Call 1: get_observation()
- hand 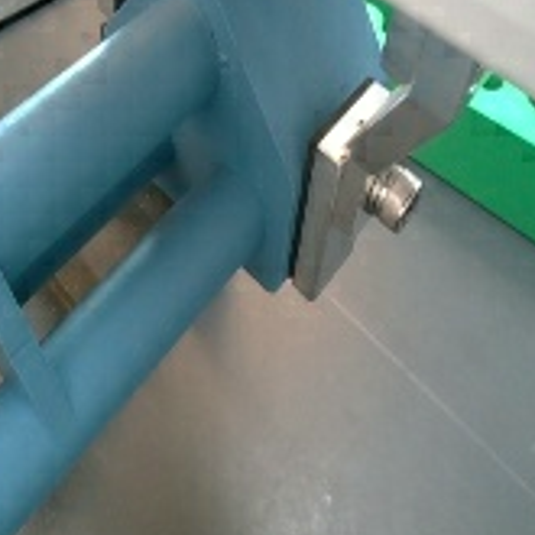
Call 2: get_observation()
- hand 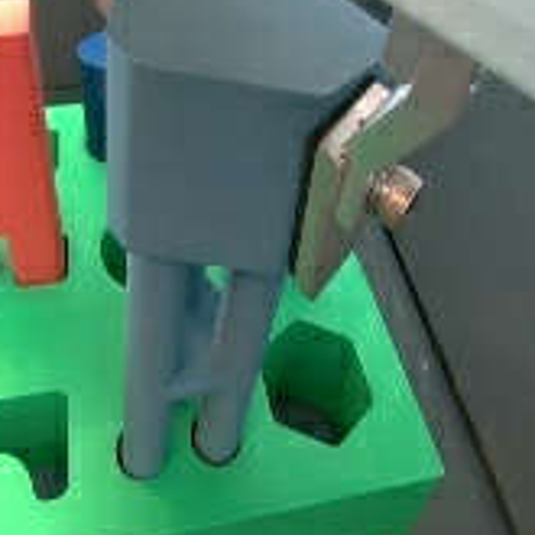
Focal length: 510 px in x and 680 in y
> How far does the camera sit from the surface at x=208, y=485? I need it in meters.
0.204
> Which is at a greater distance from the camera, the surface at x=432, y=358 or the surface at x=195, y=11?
surface at x=432, y=358
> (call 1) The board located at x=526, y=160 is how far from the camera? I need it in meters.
0.335
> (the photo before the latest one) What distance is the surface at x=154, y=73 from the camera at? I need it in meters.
0.115
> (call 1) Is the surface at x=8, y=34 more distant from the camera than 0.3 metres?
yes
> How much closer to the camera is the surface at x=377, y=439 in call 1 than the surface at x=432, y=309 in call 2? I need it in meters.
0.053
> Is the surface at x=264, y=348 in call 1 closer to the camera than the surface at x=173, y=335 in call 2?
no
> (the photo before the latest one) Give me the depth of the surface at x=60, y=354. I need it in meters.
0.107
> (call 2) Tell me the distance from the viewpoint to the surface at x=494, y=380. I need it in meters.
0.293
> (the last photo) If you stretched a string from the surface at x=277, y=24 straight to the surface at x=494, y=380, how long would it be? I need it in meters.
0.224
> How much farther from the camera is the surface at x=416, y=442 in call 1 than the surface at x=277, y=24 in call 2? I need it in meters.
0.152
